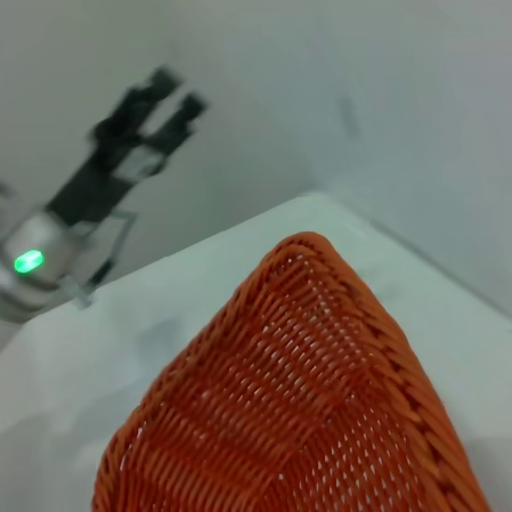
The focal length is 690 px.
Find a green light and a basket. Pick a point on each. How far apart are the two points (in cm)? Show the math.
Green light: pixel (29, 261), depth: about 48.9 cm
Basket: pixel (297, 411), depth: about 49.1 cm
Offset across the image: about 21.6 cm
Depth offset = 49.1 - 48.9 = 0.2 cm
Straight-line distance = sqrt(offset across the image^2 + depth offset^2) = sqrt(21.6^2 + 0.2^2) = 21.6 cm
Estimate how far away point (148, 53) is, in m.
1.003
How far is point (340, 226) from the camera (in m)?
0.801
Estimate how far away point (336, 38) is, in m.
0.637
